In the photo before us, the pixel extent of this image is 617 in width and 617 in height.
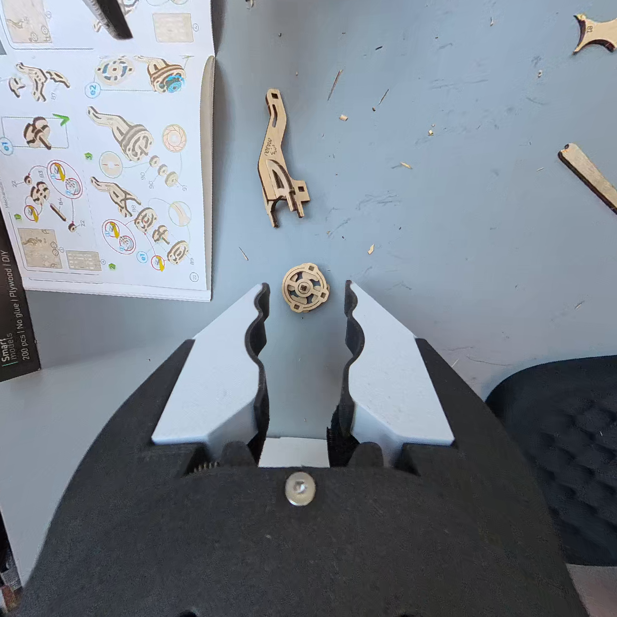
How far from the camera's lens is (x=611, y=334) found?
0.160 meters

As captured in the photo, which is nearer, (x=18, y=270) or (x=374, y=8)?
(x=374, y=8)

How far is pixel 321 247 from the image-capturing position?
170mm

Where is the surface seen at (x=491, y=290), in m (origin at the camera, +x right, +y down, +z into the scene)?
(0.116, -0.012, 0.164)

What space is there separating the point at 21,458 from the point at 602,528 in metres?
0.402

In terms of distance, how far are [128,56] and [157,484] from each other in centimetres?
23.2

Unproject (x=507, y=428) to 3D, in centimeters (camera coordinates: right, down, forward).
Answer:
(11.9, 7.2, 15.5)

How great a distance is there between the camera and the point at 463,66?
5.99 inches

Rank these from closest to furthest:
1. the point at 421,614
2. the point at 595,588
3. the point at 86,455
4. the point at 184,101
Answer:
the point at 421,614, the point at 86,455, the point at 184,101, the point at 595,588

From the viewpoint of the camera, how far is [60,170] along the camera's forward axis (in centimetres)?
16.3

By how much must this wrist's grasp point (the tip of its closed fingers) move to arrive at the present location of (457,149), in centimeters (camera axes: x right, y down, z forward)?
(9.1, -8.2, 0.4)

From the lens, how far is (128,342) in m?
0.187

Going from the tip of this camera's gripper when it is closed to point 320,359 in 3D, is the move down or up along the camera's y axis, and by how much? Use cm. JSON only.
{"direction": "down", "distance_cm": 4.9}

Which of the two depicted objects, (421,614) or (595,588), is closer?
(421,614)

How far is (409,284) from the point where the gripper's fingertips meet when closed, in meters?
0.067

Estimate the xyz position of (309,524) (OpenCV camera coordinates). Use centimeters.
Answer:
(0.0, 3.8, 4.5)

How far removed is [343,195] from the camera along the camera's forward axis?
0.165 metres

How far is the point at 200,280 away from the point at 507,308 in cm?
19.9

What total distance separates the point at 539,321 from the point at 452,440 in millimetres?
152

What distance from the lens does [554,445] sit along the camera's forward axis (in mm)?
152

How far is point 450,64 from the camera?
6.01 inches

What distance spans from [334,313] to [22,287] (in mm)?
224

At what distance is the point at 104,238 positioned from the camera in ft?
0.566

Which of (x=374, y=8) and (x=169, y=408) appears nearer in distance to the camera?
(x=169, y=408)

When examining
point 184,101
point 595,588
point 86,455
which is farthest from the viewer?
point 595,588

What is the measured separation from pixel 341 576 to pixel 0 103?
0.279 metres

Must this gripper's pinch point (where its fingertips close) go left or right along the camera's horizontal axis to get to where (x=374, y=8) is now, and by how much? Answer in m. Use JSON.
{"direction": "right", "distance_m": 0.039}
